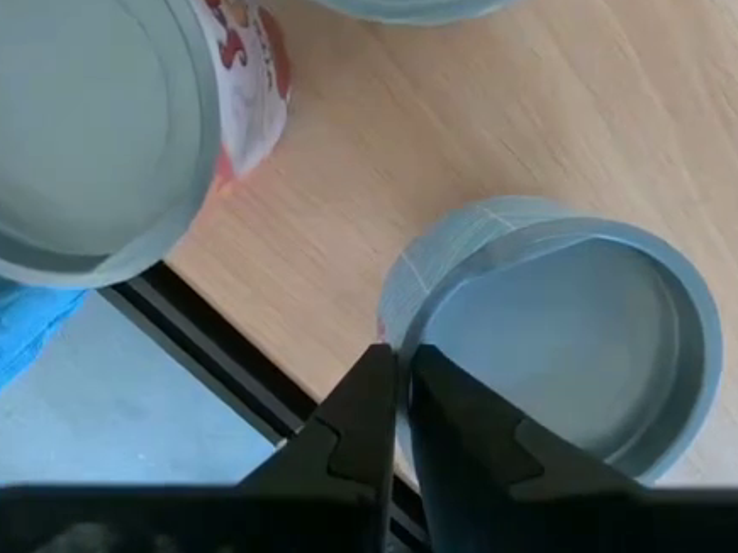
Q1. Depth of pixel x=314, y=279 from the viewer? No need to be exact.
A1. ~160 mm

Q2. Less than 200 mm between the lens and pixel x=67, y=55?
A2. Yes

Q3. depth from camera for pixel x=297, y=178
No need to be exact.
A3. ~149 mm

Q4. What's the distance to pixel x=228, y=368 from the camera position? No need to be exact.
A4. ~201 mm

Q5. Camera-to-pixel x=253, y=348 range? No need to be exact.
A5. ~193 mm

